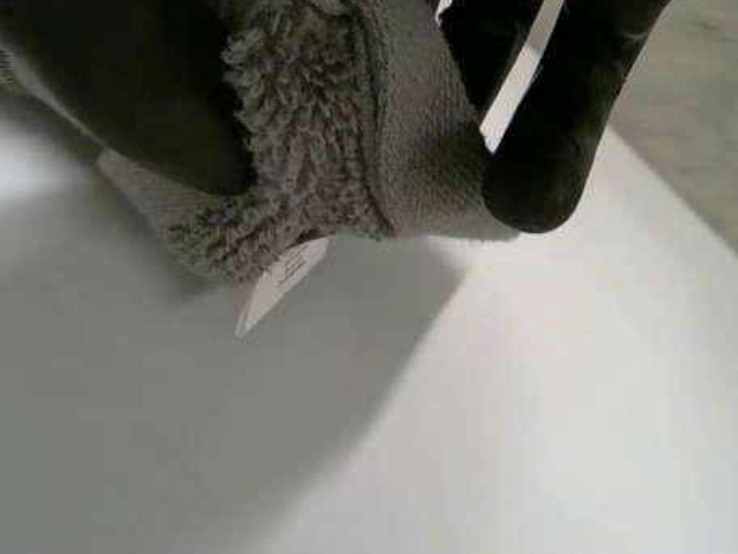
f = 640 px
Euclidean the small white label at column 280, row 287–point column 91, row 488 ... 6.7cm
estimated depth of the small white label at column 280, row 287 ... 16.2cm
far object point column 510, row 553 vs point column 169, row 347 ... point column 510, row 553
